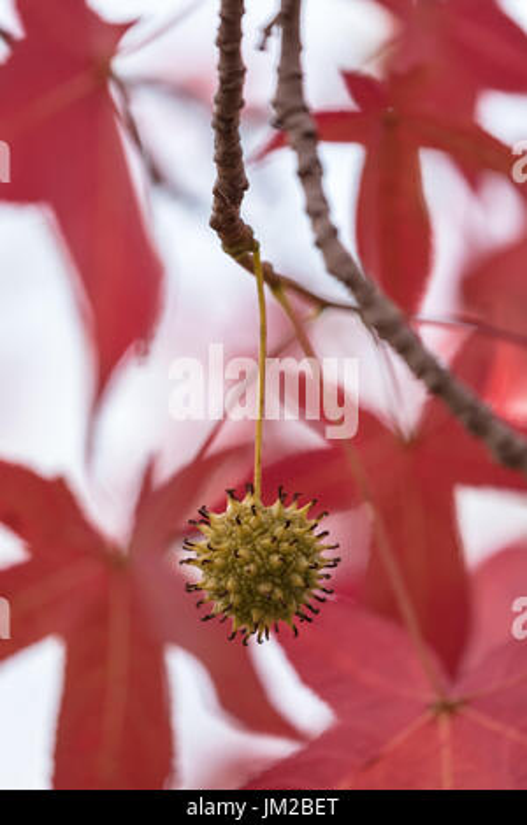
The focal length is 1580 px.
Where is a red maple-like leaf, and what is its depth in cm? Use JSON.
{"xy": [401, 172], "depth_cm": 41.7}
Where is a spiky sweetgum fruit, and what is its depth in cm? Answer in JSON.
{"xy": [260, 564], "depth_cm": 33.1}
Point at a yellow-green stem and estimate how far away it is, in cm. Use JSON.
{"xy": [260, 371], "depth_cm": 32.1}
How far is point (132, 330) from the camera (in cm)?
39.4
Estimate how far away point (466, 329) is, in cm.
41.6
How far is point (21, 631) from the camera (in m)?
0.39
